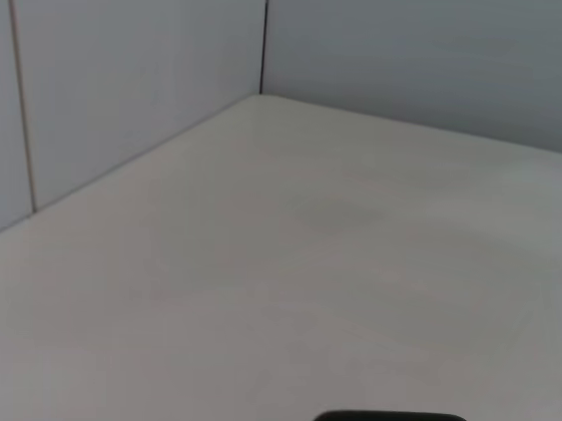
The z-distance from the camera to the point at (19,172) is 16.0 in.
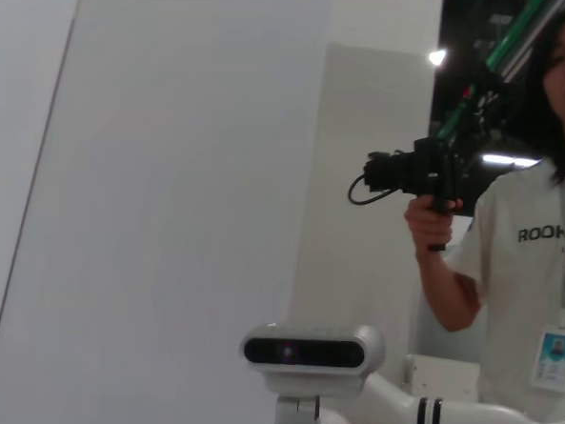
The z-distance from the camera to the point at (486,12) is 168.0 in.
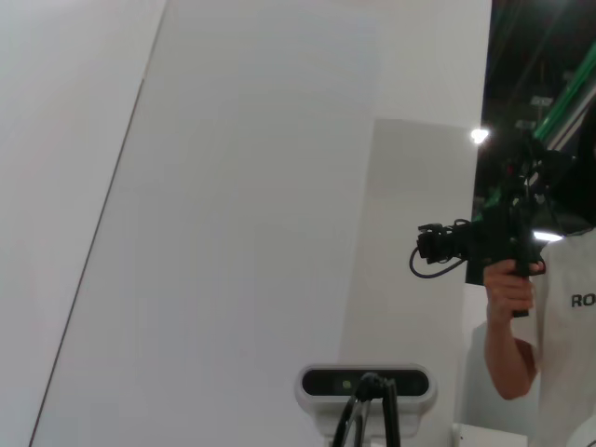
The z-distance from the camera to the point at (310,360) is 31.3 in.
